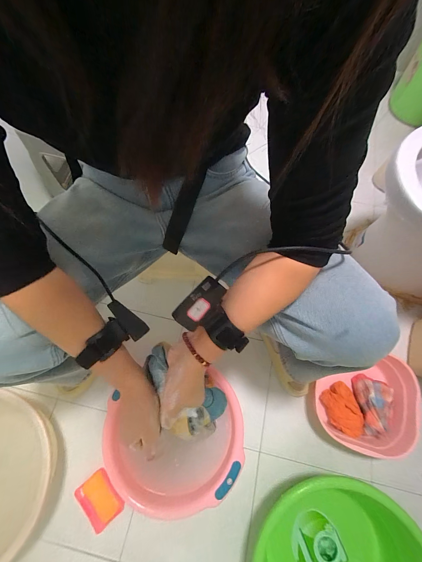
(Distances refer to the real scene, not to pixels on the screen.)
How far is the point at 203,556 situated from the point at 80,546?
1.059ft

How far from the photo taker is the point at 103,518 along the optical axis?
1.942 feet

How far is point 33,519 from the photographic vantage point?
50.2cm

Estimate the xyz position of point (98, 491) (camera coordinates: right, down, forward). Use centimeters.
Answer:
(-29.5, 55.2, 61.8)

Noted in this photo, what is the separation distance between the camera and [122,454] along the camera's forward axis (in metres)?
0.558

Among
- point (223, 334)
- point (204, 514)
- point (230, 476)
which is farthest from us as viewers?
point (204, 514)

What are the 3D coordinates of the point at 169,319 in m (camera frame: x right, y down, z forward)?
(-0.137, 0.127, 0.777)

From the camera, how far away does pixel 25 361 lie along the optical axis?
33.0 cm

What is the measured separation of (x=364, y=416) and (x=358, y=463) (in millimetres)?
136

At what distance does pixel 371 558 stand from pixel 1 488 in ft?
3.075

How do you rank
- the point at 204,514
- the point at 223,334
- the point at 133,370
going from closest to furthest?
1. the point at 223,334
2. the point at 133,370
3. the point at 204,514

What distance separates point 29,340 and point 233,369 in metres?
0.553

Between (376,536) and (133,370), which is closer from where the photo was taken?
(133,370)

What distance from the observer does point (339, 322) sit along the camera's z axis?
0.294 metres

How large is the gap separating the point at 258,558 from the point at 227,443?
226 millimetres

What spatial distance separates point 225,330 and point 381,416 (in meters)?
0.614

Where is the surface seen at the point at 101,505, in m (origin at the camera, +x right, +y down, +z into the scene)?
(-0.281, 0.578, 0.605)

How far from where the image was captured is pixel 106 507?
0.607 meters

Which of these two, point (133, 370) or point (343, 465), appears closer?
point (133, 370)

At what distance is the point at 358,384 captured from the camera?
686 millimetres

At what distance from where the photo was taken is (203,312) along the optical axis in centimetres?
28.7

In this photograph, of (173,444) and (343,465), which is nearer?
(173,444)

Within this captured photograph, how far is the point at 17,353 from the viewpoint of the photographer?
318 mm
